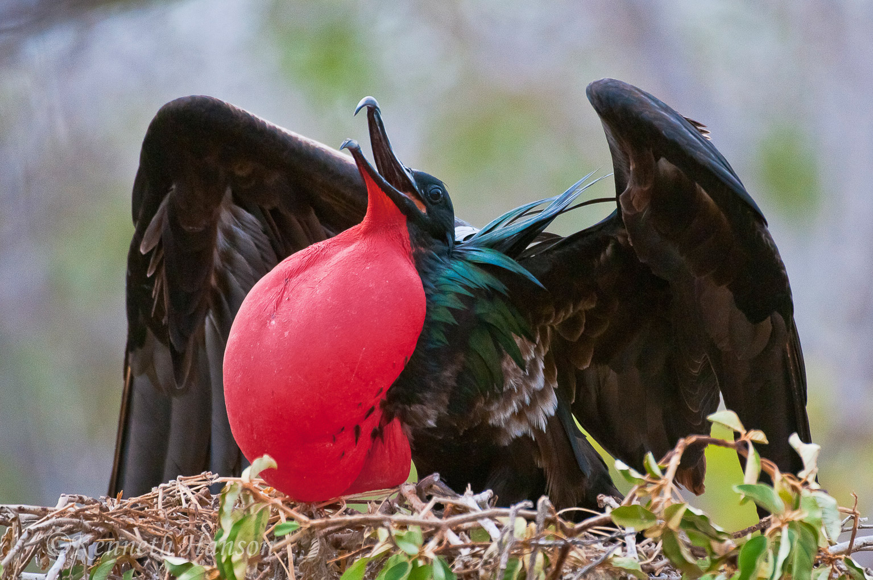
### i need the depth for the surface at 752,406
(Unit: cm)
~114.1 cm

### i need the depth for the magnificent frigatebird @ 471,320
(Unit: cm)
~108.2 cm

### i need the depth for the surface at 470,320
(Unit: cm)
~108.1 cm

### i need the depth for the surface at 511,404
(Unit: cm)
~111.3 cm

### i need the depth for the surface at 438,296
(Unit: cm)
~107.2 cm

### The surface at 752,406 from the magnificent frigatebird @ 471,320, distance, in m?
~0.264 m

